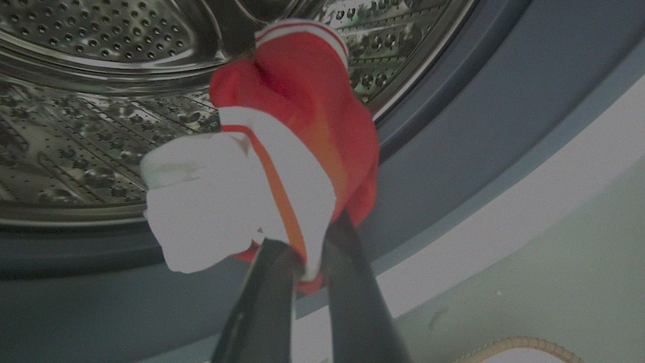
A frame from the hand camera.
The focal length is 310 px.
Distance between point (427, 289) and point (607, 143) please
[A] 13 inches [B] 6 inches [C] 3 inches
B

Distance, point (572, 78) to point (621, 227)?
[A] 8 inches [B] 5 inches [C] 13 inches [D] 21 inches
D

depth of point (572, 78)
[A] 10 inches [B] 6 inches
B

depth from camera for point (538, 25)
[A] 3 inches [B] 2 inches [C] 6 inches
C

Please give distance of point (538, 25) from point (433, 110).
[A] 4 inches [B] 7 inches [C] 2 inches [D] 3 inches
D

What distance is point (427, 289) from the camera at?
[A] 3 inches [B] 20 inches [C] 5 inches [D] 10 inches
D

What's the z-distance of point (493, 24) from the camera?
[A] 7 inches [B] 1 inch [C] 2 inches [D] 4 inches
A

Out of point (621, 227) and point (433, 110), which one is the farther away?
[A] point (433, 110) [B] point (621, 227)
B

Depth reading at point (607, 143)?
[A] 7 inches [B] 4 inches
A

